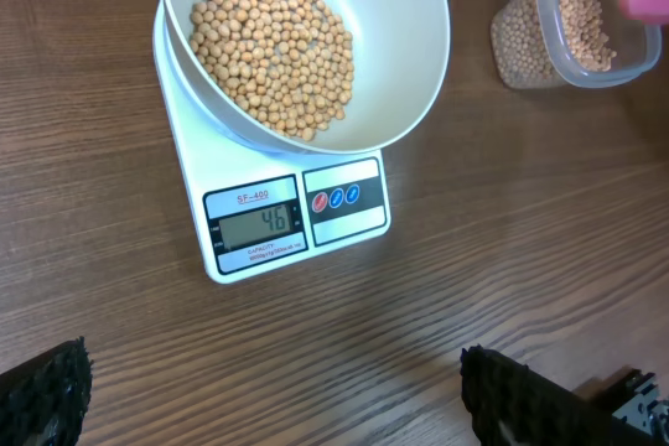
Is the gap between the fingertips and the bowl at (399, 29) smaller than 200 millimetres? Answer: no
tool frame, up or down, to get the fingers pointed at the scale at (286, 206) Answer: down
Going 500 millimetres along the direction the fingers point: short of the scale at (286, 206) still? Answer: no
